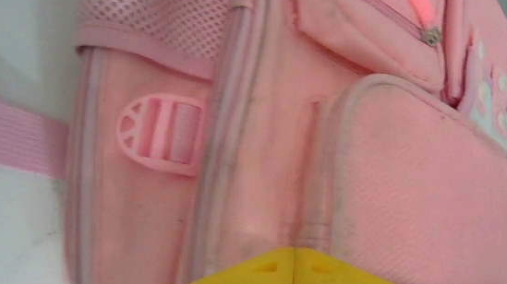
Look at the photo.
**Question:** From fingertips to the strap, what's the distance?
A) 92 mm
B) 135 mm
**Answer:** B) 135 mm

**Question:** Before approaching the pink puller, how far must I move horizontally and vertically to be lined up?
A) left 66 mm and down 49 mm
B) right 66 mm and up 49 mm
C) right 66 mm and down 49 mm
D) left 66 mm and up 49 mm
**Answer:** B) right 66 mm and up 49 mm

**Question:** What's the approach distance from the fingertips to the pink puller?
A) 146 mm
B) 271 mm
C) 78 mm
D) 42 mm
**Answer:** A) 146 mm

